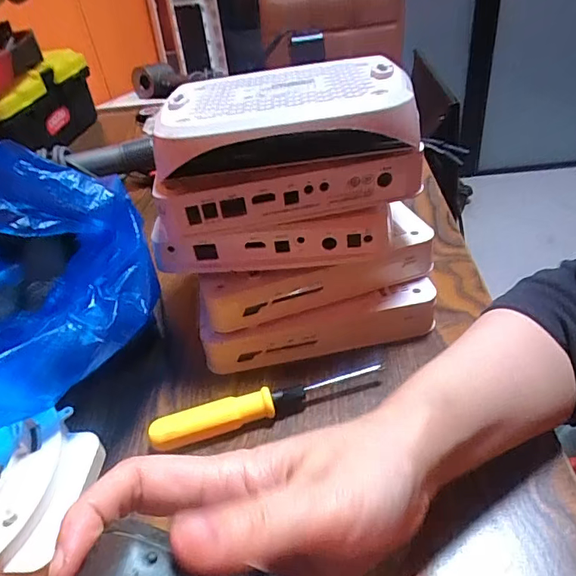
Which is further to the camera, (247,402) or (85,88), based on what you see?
(85,88)

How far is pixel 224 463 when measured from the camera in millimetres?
169

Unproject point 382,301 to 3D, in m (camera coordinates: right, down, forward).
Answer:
(0.069, 0.010, 0.349)

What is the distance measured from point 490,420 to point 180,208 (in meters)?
0.21

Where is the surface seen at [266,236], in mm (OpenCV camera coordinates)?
(-15, -35, 323)

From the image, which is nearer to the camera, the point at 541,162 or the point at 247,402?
the point at 247,402

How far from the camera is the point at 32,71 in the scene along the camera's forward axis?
736 mm

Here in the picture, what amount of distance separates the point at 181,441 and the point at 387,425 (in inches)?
6.53

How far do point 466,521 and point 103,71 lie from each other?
1.65 metres

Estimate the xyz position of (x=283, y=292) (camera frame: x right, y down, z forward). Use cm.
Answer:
(-0.3, 0.3, 33.5)

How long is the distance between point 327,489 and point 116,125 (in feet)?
3.02

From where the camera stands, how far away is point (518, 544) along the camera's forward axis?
0.24 metres

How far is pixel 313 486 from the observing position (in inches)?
6.17

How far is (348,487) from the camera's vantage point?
0.522 feet

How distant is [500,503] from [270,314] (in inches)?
7.18

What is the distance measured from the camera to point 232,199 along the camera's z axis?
300mm

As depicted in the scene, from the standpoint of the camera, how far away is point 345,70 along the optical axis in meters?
0.34

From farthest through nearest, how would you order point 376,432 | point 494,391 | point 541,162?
point 541,162
point 494,391
point 376,432

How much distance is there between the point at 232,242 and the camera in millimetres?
331

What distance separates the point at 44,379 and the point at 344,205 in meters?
0.21

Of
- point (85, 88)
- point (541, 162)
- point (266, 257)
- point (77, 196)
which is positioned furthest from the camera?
point (541, 162)

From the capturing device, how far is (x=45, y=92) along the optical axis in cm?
77.1

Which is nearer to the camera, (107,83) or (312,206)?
(312,206)
